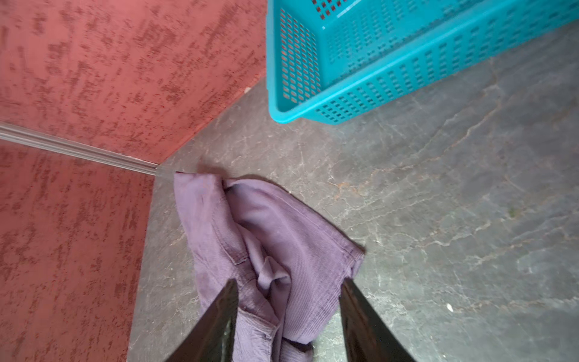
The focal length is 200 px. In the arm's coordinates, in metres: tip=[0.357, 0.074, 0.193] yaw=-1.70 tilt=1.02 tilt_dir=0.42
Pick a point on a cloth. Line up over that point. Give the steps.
Cloth: pixel (258, 239)
Spot straight below the gripper: (393, 272)
Error right in the picture ≈ -0.213 m
Error up in the picture ≈ 0.042 m
Picture right, in the arm's axes = (cos(yaw), sin(yaw)) = (cos(-1.70), sin(-1.70)) = (-0.129, -0.992)
Picture up, in the arm's axes = (-sin(yaw), cos(yaw)) = (0.992, -0.129)
Move = error right × picture right + error up × picture up = -0.213 × (-0.129, -0.992) + 0.042 × (0.992, -0.129) = (0.069, 0.206) m
Target = tip + move = (0.357, 0.074) + (0.069, 0.206) = (0.426, 0.280) m
Length of the move = √(0.069² + 0.206²) = 0.217 m
Lined up before moving (within 0.02 m)? 0.217 ≥ 0.02, so no
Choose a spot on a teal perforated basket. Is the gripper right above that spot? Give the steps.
Teal perforated basket: pixel (354, 53)
Spot straight below the gripper: (393, 272)
Error right in the picture ≈ -0.007 m
Error up in the picture ≈ 0.302 m
Picture right, in the arm's axes = (cos(yaw), sin(yaw)) = (cos(-1.70), sin(-1.70)) = (-0.129, -0.992)
Picture up, in the arm's axes = (-sin(yaw), cos(yaw)) = (0.992, -0.129)
Move = error right × picture right + error up × picture up = -0.007 × (-0.129, -0.992) + 0.302 × (0.992, -0.129) = (0.300, -0.032) m
Target = tip + move = (0.357, 0.074) + (0.300, -0.032) = (0.657, 0.042) m
Length of the move = √(0.300² + (-0.032)²) = 0.302 m
Lined up (within 0.02 m)? 0.302 ≥ 0.02, so no
